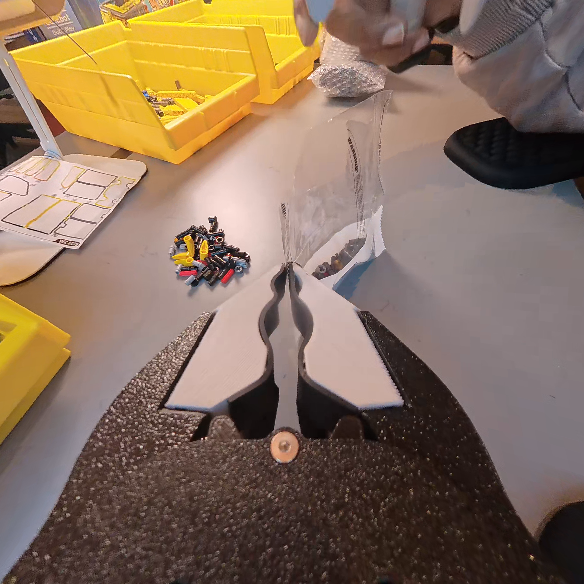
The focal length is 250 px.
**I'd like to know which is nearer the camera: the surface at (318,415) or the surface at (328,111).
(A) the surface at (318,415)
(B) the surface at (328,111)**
A

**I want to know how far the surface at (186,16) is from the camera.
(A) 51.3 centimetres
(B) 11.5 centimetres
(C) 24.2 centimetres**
A

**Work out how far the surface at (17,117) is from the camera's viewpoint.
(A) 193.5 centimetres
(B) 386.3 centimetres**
A

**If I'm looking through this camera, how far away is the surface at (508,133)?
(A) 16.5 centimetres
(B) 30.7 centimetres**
B

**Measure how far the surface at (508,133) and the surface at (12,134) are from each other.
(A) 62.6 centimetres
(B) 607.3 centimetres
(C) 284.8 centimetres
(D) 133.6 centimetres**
C

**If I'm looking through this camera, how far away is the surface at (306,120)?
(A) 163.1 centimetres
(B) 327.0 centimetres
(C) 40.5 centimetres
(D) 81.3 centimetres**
C

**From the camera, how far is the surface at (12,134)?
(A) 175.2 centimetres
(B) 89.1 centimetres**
A

